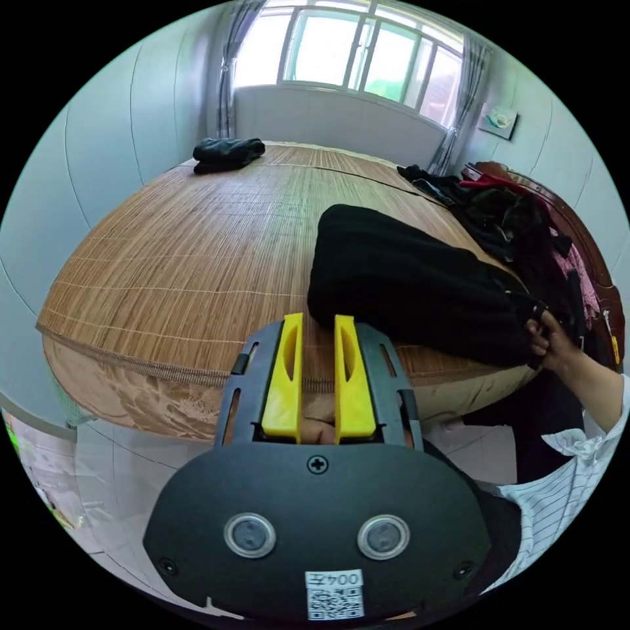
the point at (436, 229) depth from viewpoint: 45.8 cm
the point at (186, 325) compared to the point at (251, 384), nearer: the point at (251, 384)
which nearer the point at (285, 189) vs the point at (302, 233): the point at (302, 233)
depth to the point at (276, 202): 37.0 cm
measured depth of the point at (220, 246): 26.5 cm
